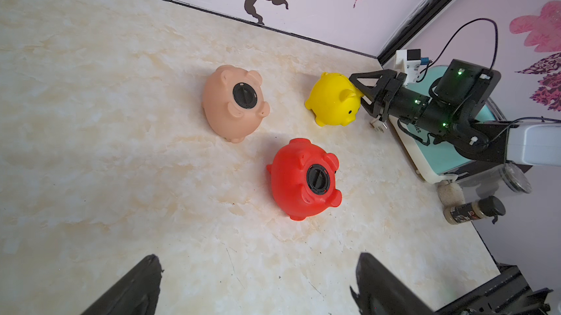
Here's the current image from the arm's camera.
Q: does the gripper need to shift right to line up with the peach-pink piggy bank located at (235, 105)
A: No.
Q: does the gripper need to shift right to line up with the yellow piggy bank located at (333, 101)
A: Yes.
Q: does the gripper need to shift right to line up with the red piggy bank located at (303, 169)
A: Yes.
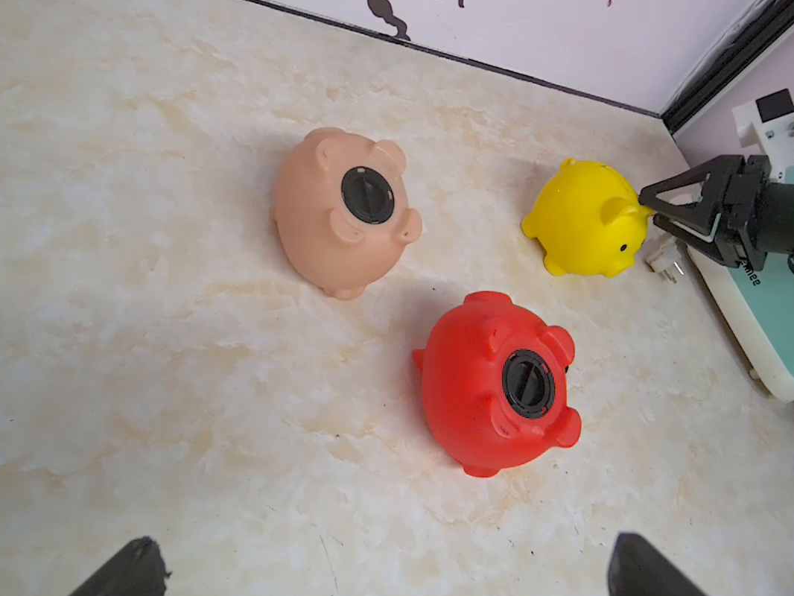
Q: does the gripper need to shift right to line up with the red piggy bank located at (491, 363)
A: Yes.
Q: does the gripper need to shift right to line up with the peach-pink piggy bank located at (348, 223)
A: No.
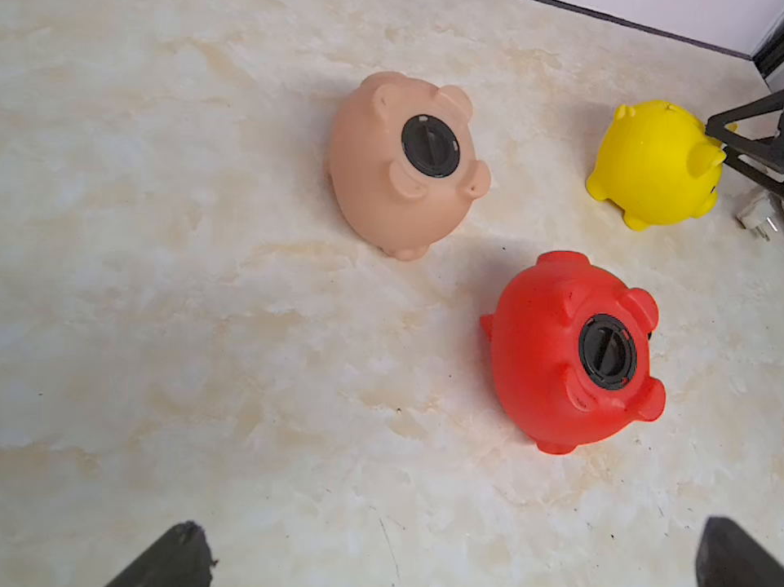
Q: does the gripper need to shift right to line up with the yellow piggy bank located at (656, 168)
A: Yes.
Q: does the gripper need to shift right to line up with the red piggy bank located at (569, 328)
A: Yes.
